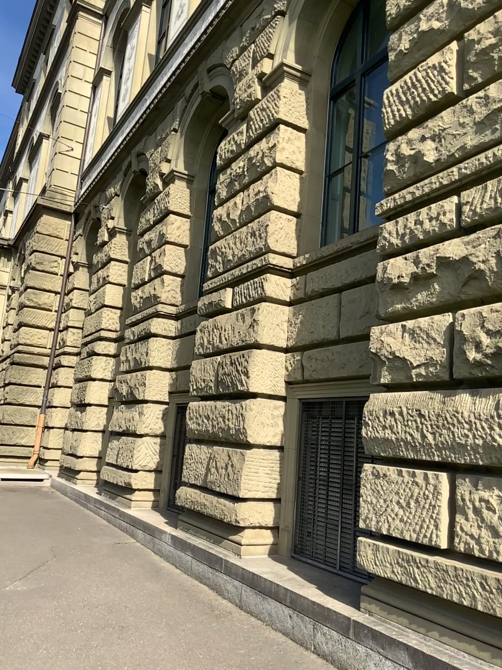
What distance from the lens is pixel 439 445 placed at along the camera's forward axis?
346 centimetres

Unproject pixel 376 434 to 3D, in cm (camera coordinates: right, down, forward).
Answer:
(90, 75, 394)

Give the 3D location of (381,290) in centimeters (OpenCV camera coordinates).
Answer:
(100, -28, 423)

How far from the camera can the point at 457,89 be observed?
12.9 feet

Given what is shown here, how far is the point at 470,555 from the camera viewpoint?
3172mm

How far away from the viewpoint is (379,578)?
372 cm

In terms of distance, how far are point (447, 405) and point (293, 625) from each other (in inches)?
82.5

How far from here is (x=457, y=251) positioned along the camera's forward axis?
3.65 meters

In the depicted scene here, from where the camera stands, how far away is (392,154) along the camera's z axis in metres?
4.43

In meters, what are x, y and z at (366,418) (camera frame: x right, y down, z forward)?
(0.85, 0.67, 4.09)

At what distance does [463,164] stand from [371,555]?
8.88 feet

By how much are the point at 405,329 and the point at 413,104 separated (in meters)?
1.80

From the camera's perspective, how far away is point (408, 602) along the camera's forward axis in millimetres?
3523

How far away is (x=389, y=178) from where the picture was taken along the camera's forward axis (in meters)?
4.43

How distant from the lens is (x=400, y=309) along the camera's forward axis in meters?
4.04
